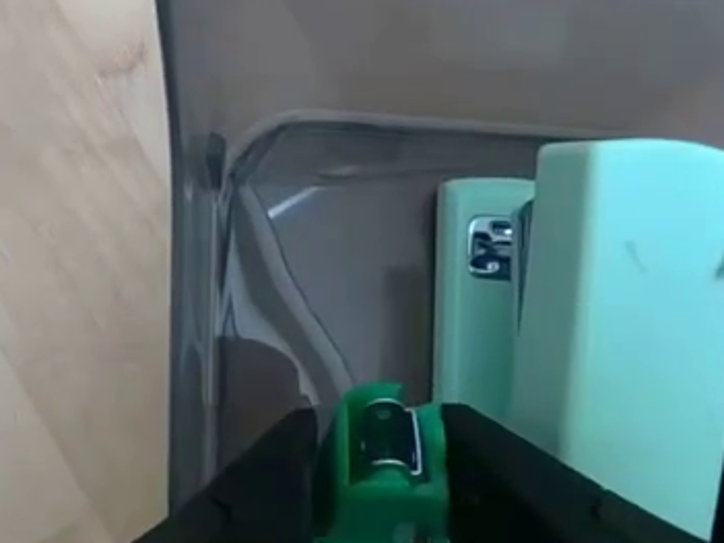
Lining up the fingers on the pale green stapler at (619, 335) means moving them 3.4 centimetres to the right and 1.9 centimetres up.
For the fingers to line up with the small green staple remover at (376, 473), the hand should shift 0.2 centimetres to the left.
